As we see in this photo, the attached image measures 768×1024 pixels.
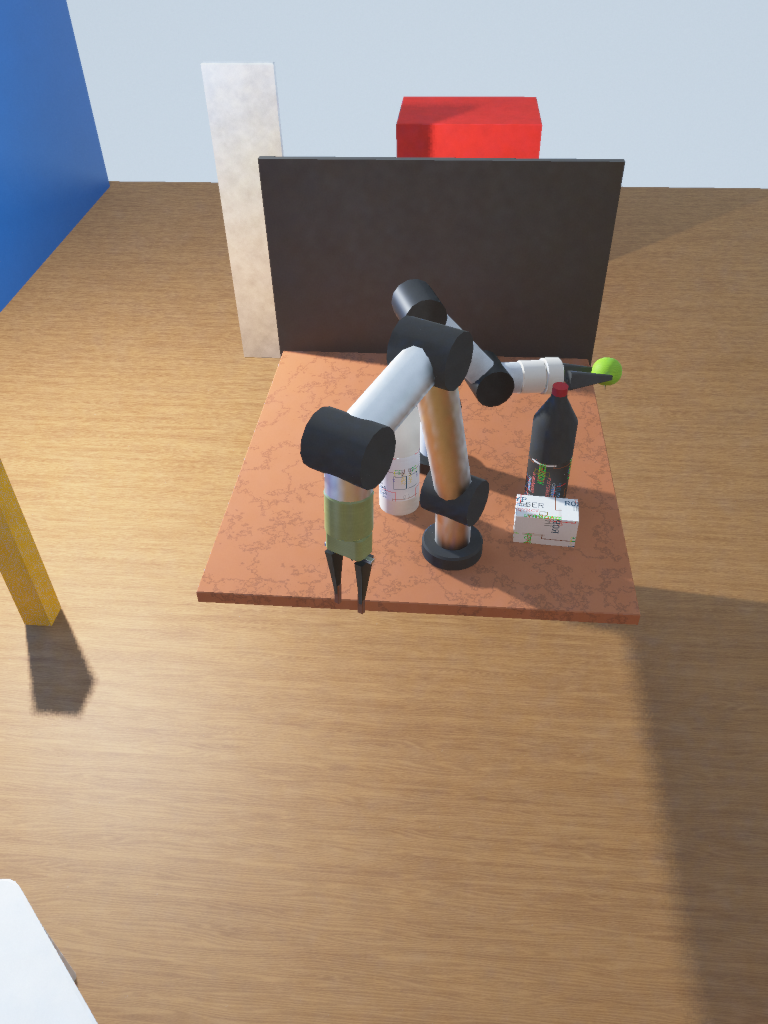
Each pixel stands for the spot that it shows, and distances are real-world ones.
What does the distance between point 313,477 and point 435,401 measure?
618 mm

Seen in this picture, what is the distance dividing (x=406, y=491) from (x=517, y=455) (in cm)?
34.4

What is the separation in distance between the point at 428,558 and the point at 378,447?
54.0 cm

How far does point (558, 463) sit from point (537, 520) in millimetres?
122

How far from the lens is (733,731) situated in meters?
2.324

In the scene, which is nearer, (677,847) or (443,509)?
(443,509)

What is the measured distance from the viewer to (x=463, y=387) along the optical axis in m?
2.137

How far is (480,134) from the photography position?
3.926 metres

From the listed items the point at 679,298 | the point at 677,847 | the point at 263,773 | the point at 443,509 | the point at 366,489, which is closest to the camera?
the point at 366,489

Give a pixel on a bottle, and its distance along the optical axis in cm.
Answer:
[551, 446], 159.6 cm

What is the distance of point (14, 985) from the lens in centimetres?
142.7

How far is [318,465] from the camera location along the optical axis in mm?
1148

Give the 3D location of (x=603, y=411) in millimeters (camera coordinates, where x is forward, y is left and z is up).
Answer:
(3578, -972, 445)

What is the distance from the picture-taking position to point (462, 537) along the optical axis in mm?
1596

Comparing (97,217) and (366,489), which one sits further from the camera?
(97,217)

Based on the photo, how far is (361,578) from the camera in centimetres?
125.7

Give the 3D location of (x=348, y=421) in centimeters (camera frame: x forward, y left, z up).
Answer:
(112.9, 5.0, 12.6)

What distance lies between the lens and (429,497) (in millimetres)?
1542
